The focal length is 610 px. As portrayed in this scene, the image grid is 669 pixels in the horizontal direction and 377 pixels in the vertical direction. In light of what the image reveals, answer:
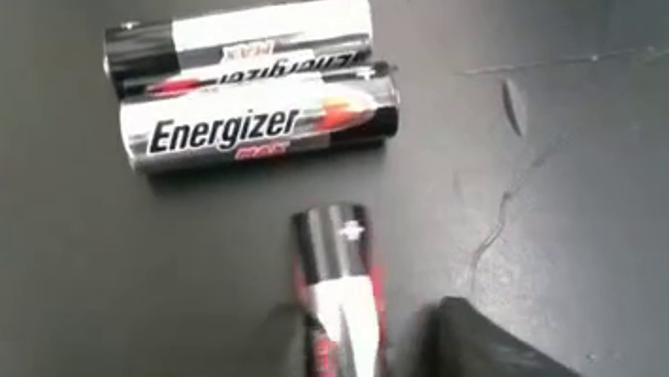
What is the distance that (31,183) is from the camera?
0.101 m

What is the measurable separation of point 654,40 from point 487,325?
2.49 inches

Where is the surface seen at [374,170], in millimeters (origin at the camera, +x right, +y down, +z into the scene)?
(7, -3, 105)

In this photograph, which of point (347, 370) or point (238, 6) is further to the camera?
point (238, 6)

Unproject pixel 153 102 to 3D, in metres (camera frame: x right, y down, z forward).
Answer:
(-0.029, -0.014, 0.098)

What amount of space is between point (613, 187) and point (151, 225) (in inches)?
3.10

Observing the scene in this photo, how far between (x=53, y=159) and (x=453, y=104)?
0.070 metres

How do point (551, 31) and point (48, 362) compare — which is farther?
point (551, 31)

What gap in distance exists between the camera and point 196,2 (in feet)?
0.368

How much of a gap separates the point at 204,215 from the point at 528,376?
5.6 cm

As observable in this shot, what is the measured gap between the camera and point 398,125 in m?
0.107

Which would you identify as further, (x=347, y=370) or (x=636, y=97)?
(x=636, y=97)

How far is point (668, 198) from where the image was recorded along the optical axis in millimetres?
106

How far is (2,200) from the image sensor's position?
100 millimetres

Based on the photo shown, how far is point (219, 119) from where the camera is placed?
98 mm

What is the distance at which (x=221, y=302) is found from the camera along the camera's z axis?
98 millimetres

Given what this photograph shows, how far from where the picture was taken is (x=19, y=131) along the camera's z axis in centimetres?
10.3

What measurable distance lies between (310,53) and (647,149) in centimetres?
6.1

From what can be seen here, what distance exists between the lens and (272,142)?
100mm

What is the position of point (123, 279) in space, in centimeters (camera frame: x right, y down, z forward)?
(-3.5, 1.5, 9.8)
